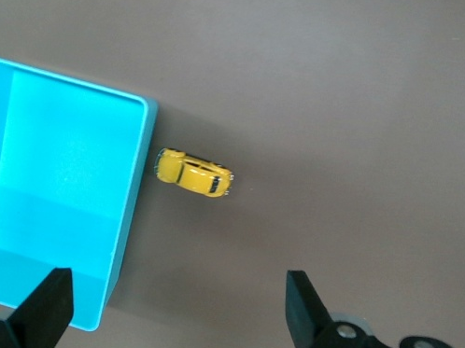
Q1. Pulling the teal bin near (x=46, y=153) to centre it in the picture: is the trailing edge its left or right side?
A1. left

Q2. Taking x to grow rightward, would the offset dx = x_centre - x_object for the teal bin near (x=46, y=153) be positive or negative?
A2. positive

